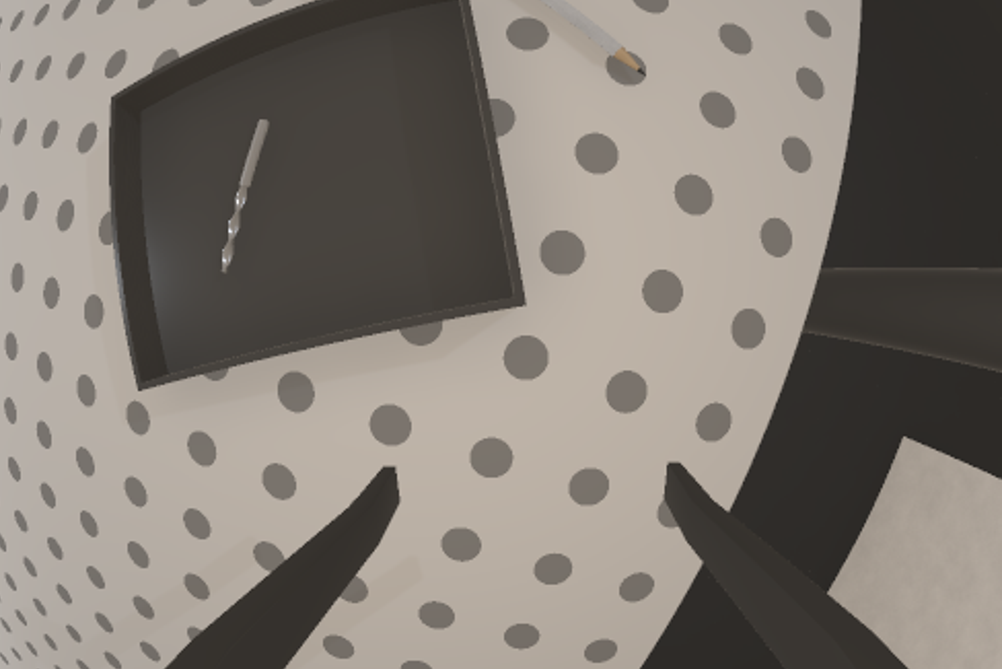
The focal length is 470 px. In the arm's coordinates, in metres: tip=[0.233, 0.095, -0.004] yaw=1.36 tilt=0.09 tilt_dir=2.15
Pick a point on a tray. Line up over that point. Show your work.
Tray: pixel (324, 188)
Going straight down, the gripper lands at: (521, 426)
Error right in the image ≈ -0.084 m
Error up in the image ≈ 0.110 m
Image right, in the arm's axes = (cos(yaw), sin(yaw)) = (cos(1.36), sin(1.36)) = (0.209, 0.978)
Image up, in the arm's axes = (-sin(yaw), cos(yaw)) = (-0.978, 0.209)
Move = error right × image right + error up × image up = -0.084 × (0.209, 0.978) + 0.110 × (-0.978, 0.209) = (-0.125, -0.059) m
New position = tip + move = (0.233, 0.095) + (-0.125, -0.059) = (0.108, 0.036) m
Distance to move = √((-0.125)² + (-0.059)²) = 0.138 m
Already lined up (within 0.02 m)? 0.138 ≥ 0.02, so no
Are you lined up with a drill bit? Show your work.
Drill bit: pixel (243, 188)
Going straight down, the gripper lands at: (521, 426)
Error right in the image ≈ -0.123 m
Error up in the image ≈ 0.115 m
Image right, in the arm's axes = (cos(yaw), sin(yaw)) = (cos(1.36), sin(1.36)) = (0.209, 0.978)
Image up, in the arm's axes = (-sin(yaw), cos(yaw)) = (-0.978, 0.209)
Move = error right × image right + error up × image up = -0.123 × (0.209, 0.978) + 0.115 × (-0.978, 0.209) = (-0.138, -0.096) m
New position = tip + move = (0.233, 0.095) + (-0.138, -0.096) = (0.095, -0.001) m
Distance to move = √((-0.138)² + (-0.096)²) = 0.168 m
Lined up (within 0.02 m)? 0.168 ≥ 0.02, so no
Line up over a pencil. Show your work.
Pencil: pixel (568, 13)
Going straight down, the gripper lands at: (521, 426)
Error right in the image ≈ 0.026 m
Error up in the image ≈ 0.191 m
Image right, in the arm's axes = (cos(yaw), sin(yaw)) = (cos(1.36), sin(1.36)) = (0.209, 0.978)
Image up, in the arm's axes = (-sin(yaw), cos(yaw)) = (-0.978, 0.209)
Move = error right × image right + error up × image up = 0.026 × (0.209, 0.978) + 0.191 × (-0.978, 0.209) = (-0.181, 0.065) m
New position = tip + move = (0.233, 0.095) + (-0.181, 0.065) = (0.052, 0.160) m
Distance to move = √((-0.181)² + 0.065²) = 0.192 m
Already lined up (within 0.02 m)? 0.192 ≥ 0.02, so no
